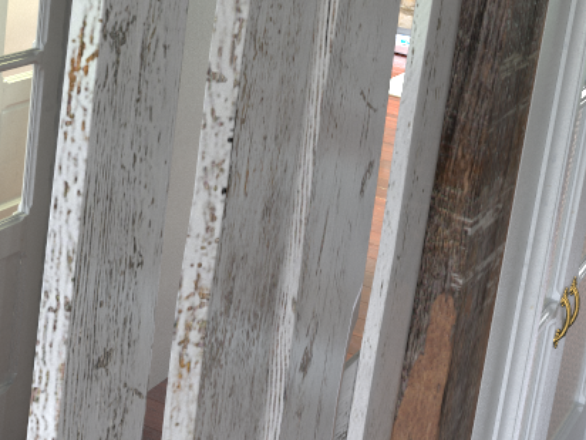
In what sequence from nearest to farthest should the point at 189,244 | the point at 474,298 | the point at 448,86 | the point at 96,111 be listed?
the point at 96,111, the point at 189,244, the point at 448,86, the point at 474,298

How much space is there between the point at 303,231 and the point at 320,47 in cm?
17

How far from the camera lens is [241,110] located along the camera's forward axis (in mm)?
957

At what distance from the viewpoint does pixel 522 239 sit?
5.71ft

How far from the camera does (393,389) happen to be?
1.52 metres

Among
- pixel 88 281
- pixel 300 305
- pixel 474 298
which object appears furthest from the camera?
pixel 474 298

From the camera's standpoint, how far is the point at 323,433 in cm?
134

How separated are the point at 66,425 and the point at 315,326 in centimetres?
41

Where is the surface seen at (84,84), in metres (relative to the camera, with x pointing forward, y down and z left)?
(0.77, -0.08, 0.13)

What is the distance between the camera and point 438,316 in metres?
1.53

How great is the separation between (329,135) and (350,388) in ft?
1.30

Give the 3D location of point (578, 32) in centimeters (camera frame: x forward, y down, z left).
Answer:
(168, -25, -38)

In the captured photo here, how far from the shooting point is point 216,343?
1.04 meters

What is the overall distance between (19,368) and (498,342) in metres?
2.13

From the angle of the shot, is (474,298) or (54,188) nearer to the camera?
(54,188)

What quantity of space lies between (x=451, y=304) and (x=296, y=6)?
2.03 feet

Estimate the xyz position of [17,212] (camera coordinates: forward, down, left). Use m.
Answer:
(3.41, -0.02, 0.74)

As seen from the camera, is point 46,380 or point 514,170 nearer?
point 46,380

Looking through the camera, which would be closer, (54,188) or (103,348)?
(54,188)

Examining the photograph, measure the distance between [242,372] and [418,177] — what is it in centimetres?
39

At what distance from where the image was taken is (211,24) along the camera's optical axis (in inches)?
151

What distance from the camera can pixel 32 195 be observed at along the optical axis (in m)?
3.41

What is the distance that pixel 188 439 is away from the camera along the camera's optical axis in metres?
1.04
